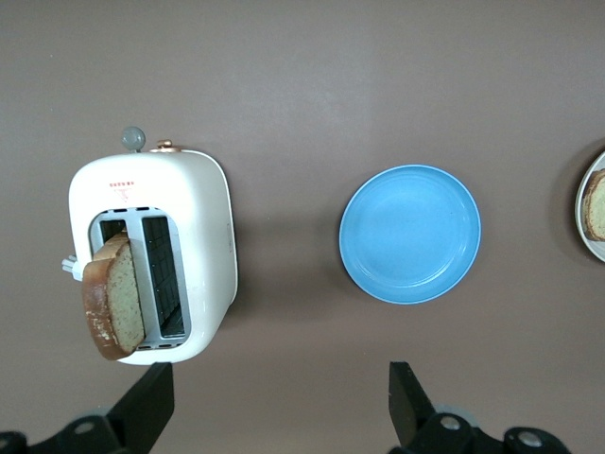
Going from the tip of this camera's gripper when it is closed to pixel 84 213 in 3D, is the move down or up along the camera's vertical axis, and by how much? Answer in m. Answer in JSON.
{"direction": "up", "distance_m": 0.079}

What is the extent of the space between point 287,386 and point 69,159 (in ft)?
1.508

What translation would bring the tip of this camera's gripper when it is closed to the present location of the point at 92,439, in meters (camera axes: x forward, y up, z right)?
(-0.066, 0.006, -0.047)

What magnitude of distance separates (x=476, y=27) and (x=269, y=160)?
0.324 meters

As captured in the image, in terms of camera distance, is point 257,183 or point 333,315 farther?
point 333,315

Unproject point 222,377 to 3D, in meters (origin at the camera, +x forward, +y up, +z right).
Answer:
(0.570, -0.230, -0.130)

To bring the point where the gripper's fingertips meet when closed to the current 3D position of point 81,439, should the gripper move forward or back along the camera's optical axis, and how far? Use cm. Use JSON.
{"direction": "back", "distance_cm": 6.6}

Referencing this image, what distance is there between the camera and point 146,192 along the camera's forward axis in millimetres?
349

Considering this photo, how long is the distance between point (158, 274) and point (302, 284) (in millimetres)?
218

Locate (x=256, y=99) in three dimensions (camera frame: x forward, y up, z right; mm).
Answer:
(489, 175, -66)

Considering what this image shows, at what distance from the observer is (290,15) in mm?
469

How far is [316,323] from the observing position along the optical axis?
556 millimetres

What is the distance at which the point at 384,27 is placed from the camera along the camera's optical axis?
18.68 inches

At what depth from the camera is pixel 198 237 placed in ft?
1.202

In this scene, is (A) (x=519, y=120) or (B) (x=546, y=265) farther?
(B) (x=546, y=265)

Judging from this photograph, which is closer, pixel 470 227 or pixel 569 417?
pixel 470 227

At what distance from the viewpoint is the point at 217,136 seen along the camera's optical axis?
1.630 ft

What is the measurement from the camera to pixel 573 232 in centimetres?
53.7

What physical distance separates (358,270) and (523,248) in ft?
0.817

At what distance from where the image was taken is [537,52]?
48.5 centimetres

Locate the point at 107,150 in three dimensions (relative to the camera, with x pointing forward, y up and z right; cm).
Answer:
(49.7, 10.9, -27.1)

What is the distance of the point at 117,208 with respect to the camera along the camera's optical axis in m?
0.353

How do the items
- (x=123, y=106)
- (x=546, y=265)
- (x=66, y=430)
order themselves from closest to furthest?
(x=66, y=430) < (x=123, y=106) < (x=546, y=265)

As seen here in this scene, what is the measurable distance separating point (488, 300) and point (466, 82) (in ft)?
1.044

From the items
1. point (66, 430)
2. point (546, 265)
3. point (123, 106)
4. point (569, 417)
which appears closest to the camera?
point (66, 430)

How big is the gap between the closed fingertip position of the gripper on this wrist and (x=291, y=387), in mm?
451

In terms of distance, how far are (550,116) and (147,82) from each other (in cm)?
55.0
